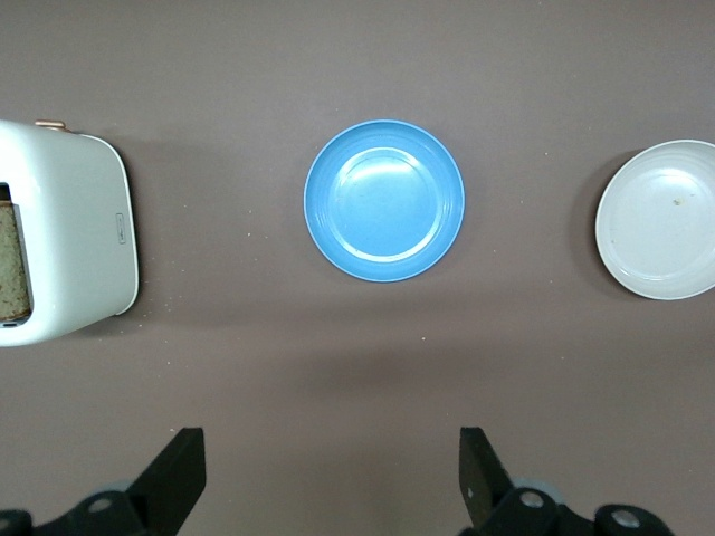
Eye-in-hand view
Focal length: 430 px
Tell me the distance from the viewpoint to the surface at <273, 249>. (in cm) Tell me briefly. Roughly 57.1 centimeters.
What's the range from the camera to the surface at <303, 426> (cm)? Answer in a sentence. That's 61.0 centimeters.
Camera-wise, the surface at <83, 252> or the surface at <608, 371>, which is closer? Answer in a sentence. The surface at <83, 252> is closer to the camera.
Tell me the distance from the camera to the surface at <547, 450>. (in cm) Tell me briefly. Maybe 60.8 centimeters.
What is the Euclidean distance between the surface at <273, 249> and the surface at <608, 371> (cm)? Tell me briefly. Best guess: 48.3 centimeters.
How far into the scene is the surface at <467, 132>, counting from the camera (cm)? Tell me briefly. 54.2 centimeters, roughly.
